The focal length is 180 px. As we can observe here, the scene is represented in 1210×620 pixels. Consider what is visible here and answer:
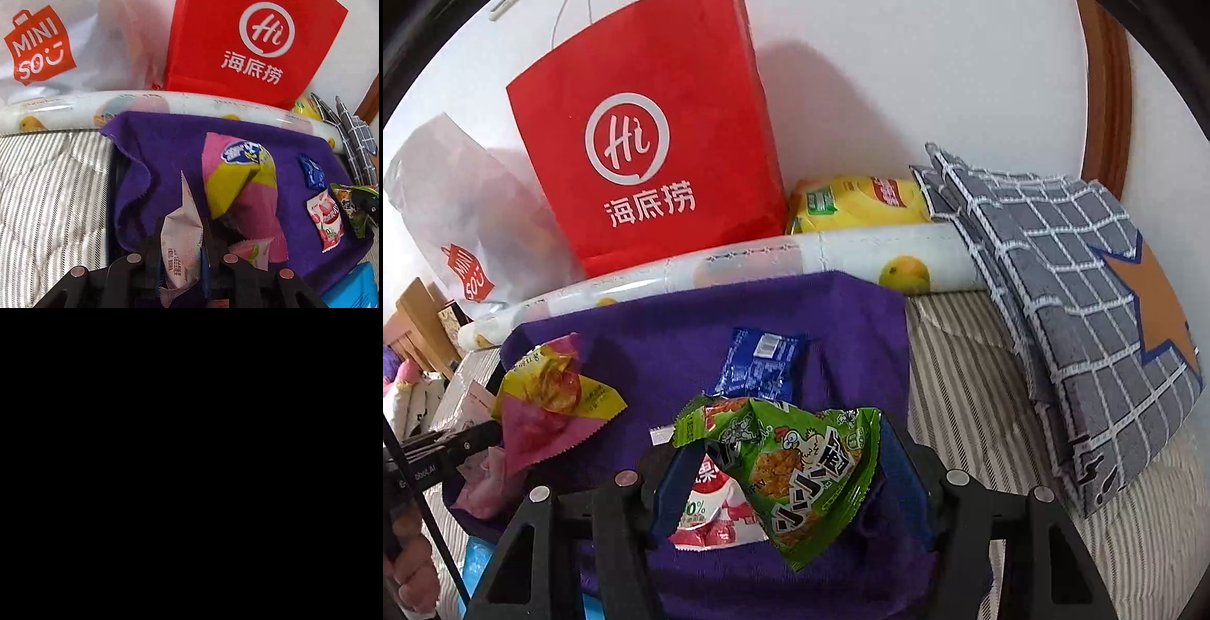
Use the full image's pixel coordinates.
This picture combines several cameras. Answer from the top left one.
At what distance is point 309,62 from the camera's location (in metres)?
0.22

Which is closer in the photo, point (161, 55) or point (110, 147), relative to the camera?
point (110, 147)

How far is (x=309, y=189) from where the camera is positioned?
0.705ft

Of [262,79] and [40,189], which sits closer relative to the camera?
[40,189]

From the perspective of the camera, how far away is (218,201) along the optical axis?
0.12 meters

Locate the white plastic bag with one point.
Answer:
(38,48)

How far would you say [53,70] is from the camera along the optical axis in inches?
5.93

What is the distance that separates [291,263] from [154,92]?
0.771 ft

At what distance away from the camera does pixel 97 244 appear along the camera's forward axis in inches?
4.82

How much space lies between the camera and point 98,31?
0.14 meters

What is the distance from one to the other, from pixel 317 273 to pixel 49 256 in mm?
269

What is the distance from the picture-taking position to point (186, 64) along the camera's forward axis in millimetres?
228

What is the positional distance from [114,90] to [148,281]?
20.9 cm

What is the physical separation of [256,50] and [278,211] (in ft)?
0.69

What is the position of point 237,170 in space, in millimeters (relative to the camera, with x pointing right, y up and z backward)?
(34, -11, -126)

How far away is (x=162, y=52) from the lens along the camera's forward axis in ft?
0.95

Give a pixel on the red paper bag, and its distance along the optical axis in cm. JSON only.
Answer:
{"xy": [254, 36], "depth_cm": 19.8}

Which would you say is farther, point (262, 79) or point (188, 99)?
point (262, 79)

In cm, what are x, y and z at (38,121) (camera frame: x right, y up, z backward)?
(-17.3, 4.5, -15.9)
